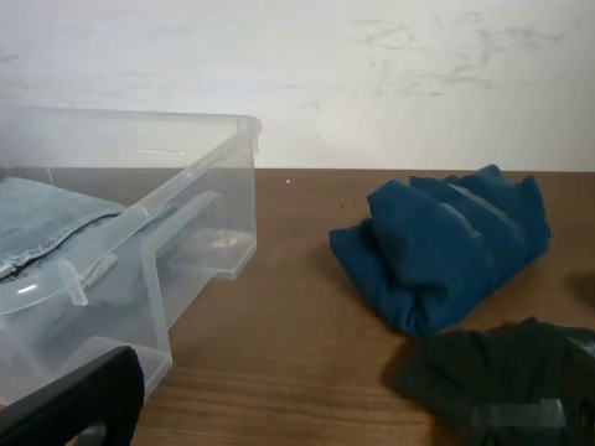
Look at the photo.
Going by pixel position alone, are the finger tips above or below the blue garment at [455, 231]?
below
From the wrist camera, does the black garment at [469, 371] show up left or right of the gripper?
right
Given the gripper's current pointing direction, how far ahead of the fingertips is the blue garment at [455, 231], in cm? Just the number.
20.3
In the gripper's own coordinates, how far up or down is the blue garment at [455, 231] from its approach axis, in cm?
down by 6.2
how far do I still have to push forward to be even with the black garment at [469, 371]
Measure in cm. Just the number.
12.2
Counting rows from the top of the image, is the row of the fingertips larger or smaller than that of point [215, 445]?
smaller
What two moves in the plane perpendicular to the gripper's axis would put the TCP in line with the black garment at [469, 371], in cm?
right by 8.6 / down by 12.2
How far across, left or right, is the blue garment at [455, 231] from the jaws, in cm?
right by 9.2
